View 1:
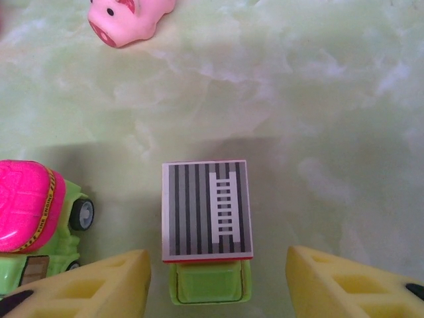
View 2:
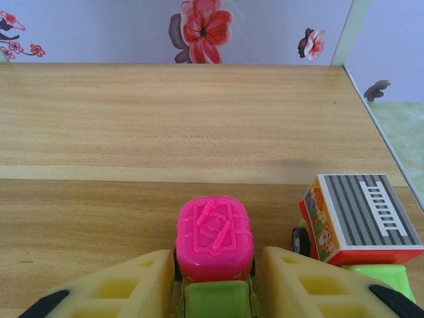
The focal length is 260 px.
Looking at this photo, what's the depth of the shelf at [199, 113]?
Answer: 17.2 cm
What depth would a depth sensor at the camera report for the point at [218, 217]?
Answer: 8.7 cm
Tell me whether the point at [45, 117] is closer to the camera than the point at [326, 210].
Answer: no
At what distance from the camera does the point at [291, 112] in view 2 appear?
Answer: 17.3 cm
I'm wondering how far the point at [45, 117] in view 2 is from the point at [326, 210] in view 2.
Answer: 17.7 cm
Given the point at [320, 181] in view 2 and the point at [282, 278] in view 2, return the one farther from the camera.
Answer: the point at [320, 181] in view 2
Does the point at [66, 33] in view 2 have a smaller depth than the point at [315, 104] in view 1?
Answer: no
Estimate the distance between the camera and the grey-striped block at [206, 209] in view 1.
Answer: 7.5 cm
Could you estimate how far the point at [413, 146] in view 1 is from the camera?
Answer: 11.6 cm
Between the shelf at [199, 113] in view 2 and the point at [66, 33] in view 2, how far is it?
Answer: 32.2 cm
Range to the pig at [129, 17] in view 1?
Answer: 11.3 cm
